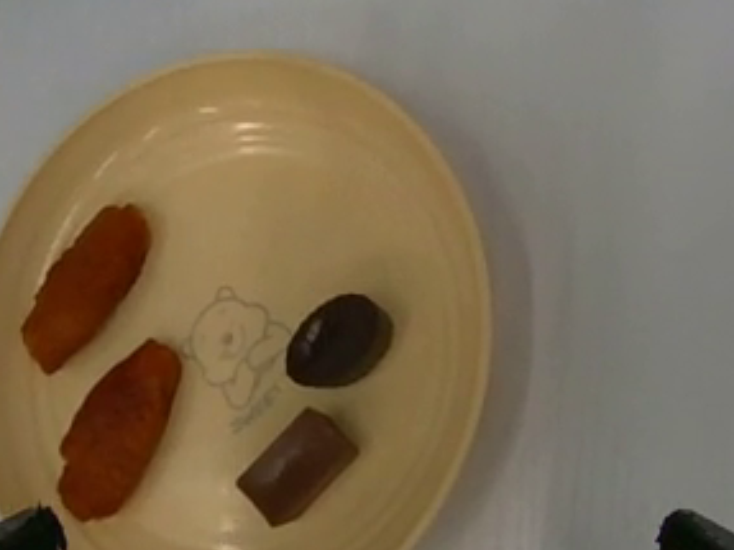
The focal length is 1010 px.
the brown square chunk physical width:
2 cm.
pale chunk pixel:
Not in view.
